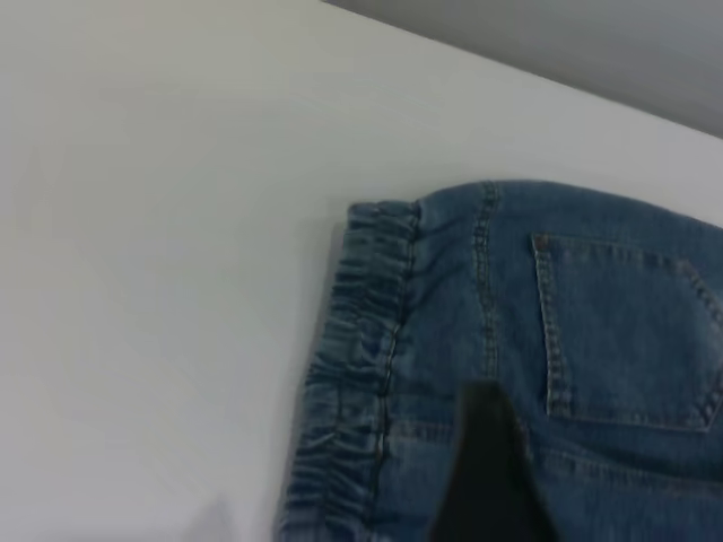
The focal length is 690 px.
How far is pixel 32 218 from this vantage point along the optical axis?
368 millimetres

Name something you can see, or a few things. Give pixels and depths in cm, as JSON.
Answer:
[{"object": "white table", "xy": [158, 226], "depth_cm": 38.7}]

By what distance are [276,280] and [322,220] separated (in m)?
0.051

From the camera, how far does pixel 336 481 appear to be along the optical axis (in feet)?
1.088

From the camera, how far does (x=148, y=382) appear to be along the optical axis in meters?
0.348

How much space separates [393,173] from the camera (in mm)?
450

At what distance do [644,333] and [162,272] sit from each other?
29.1 centimetres

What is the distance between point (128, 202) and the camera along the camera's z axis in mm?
388

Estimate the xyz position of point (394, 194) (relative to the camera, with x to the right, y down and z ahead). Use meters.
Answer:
(0.016, -0.054, 0.443)

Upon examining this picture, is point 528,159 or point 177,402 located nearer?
point 177,402

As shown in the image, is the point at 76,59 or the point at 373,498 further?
the point at 76,59

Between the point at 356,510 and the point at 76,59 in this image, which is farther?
the point at 76,59

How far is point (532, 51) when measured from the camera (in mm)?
585

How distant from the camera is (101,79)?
1.372 ft

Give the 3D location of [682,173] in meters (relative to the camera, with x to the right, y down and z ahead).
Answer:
(0.235, -0.080, 0.525)

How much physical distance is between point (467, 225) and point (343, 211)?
0.248 feet

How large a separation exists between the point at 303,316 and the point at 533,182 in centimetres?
17.6

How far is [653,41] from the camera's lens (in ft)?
1.828
